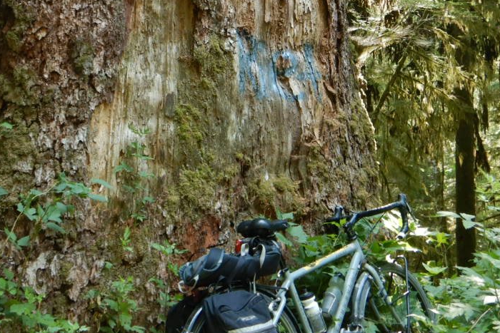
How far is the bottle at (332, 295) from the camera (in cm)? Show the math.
Endpoints: (339, 274), (325, 317)
Actual span ≈ 20.4 cm
Span in pixels = √((339 − 325)² + (317 − 274)²) = 45 px
Focal length ≈ 790 px
Depth = focal length × actual span ÷ span in pixels = 790 × 20.4 ÷ 45 = 358.1 cm
